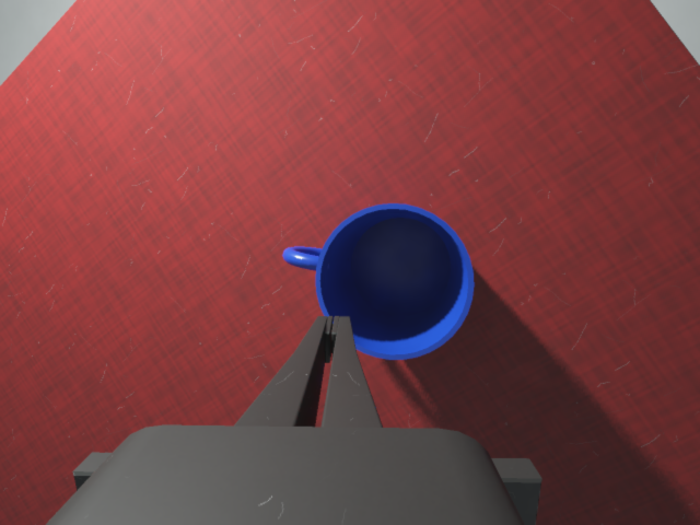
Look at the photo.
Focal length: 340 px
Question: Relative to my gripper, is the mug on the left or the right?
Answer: Right

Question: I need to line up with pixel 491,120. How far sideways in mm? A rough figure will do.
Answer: Right by 117 mm

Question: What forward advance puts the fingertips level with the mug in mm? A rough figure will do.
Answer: 135 mm

